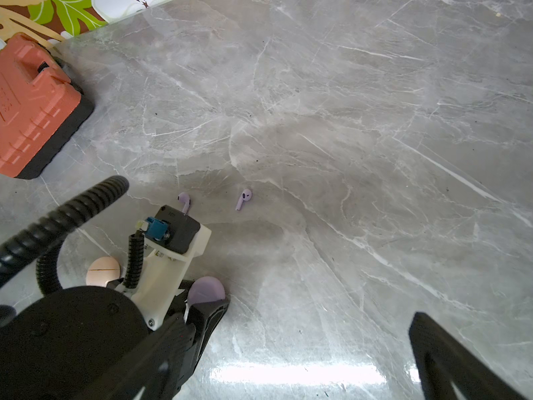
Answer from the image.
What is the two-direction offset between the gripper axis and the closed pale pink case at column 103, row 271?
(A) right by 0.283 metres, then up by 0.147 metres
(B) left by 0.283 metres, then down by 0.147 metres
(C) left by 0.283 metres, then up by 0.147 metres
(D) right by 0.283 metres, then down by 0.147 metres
(B)
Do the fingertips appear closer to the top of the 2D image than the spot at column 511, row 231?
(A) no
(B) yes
(A)
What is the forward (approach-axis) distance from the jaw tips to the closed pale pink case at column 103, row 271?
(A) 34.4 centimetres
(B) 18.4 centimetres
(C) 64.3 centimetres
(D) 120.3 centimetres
(B)
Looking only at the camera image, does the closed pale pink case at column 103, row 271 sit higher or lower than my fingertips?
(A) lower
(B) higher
(B)
